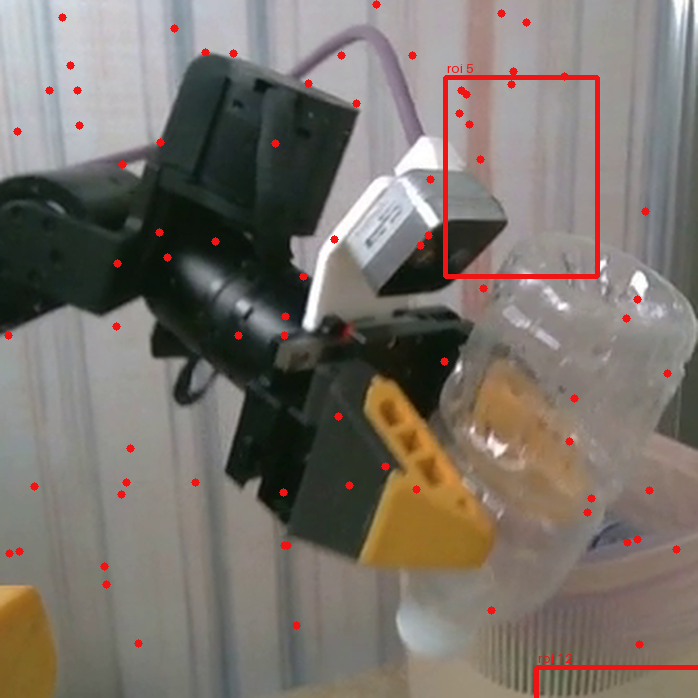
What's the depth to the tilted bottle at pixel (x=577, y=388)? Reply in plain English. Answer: 246 mm.
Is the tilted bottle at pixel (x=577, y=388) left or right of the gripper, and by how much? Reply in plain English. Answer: I'd say 40 mm to the right.
